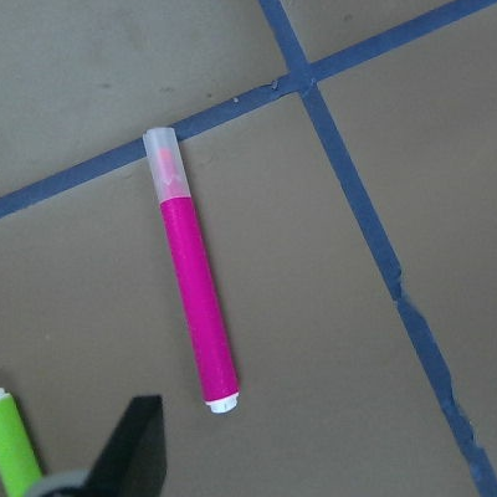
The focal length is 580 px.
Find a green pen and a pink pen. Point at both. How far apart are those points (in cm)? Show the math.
Green pen: at (8, 442), depth ≈ 25.9 cm
Pink pen: at (193, 287), depth ≈ 26.4 cm
Offset across the image ≈ 10.8 cm
Depth offset = 26.4 - 25.9 = 0.5 cm
Total distance = sqrt(offset across the image^2 + depth offset^2) = sqrt(10.8^2 + 0.5^2) = 10.8 cm
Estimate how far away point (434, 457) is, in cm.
25.5
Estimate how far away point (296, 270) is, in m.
0.272
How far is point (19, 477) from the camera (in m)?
0.258
